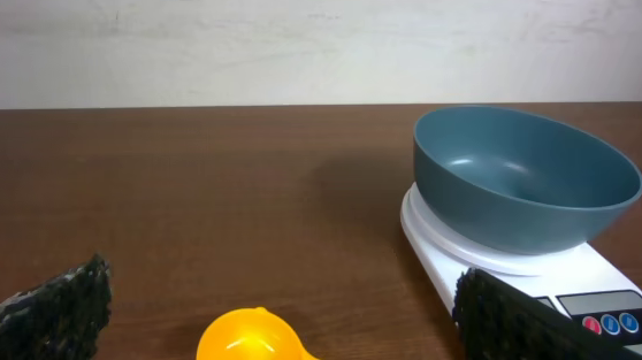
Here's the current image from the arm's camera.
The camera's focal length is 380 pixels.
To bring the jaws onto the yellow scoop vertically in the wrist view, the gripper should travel 14.0 centimetres down.
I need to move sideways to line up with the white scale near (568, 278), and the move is 22.2 centimetres to the right.
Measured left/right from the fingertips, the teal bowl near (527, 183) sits 23.5 centimetres to the right.
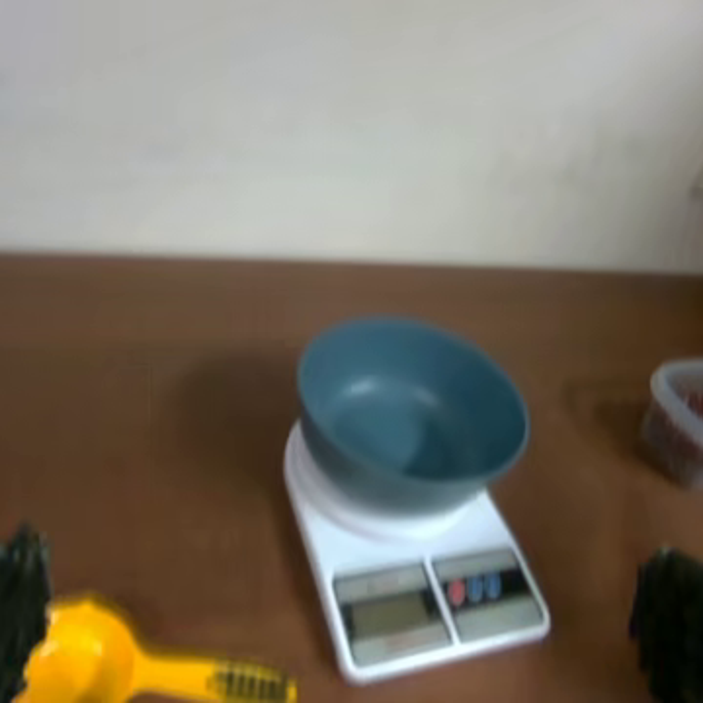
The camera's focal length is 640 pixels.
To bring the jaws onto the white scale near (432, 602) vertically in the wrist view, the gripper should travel 26.1 centimetres down.
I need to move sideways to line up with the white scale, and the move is 5.3 centimetres to the right.
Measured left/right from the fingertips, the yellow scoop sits 14.6 centimetres to the left.
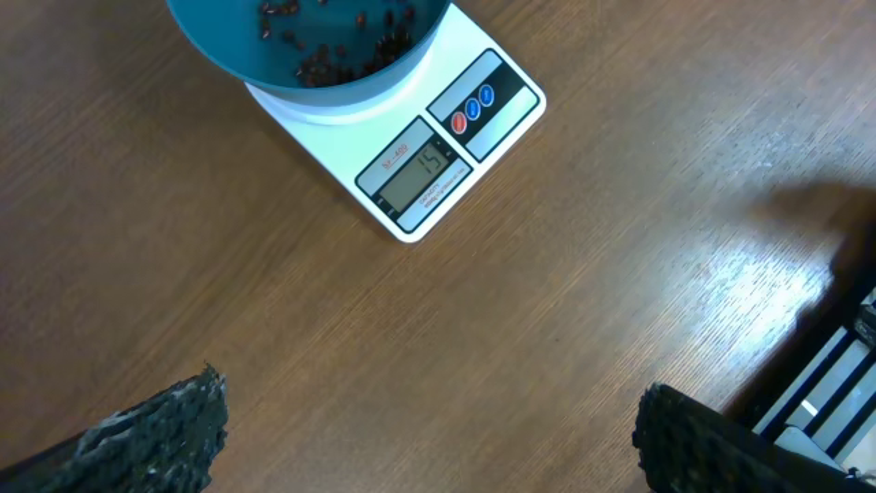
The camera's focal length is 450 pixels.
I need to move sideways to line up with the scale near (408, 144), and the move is 2.2 centimetres to the left.
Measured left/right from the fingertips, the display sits 0.8 centimetres to the left.
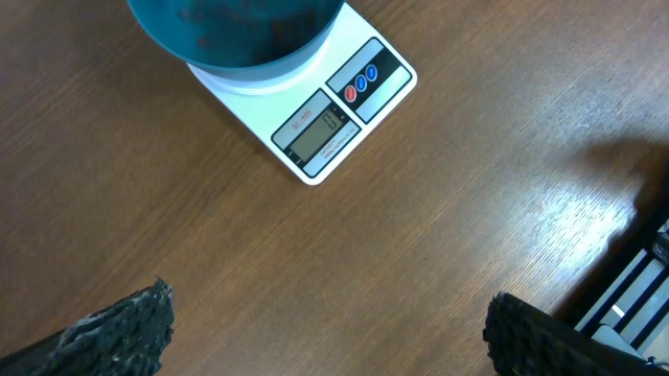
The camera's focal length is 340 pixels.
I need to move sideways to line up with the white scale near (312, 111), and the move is 2.2 centimetres to the left.
